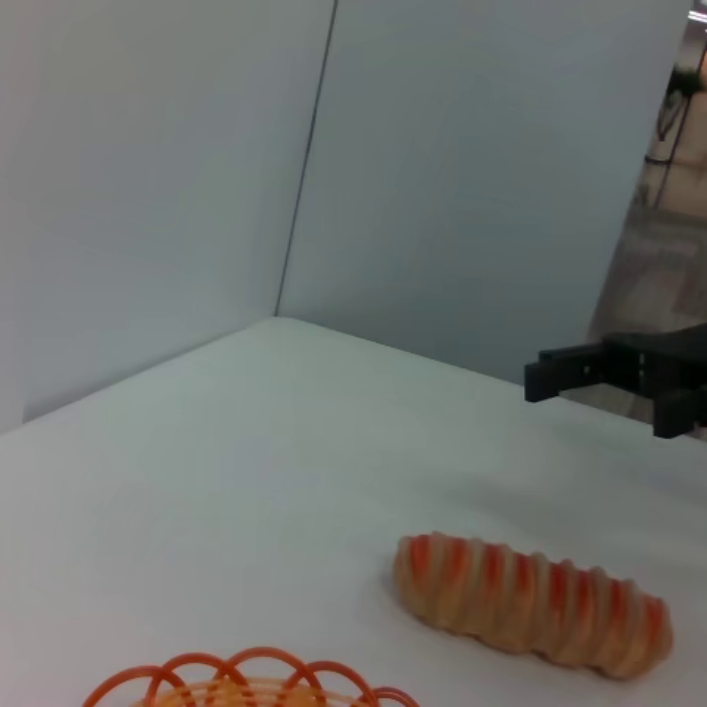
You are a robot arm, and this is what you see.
**will need to grip the bread @ column 530, row 601, how wide is it
Report lengths in cm. Tell me briefly.**
I'd say 5.1 cm.

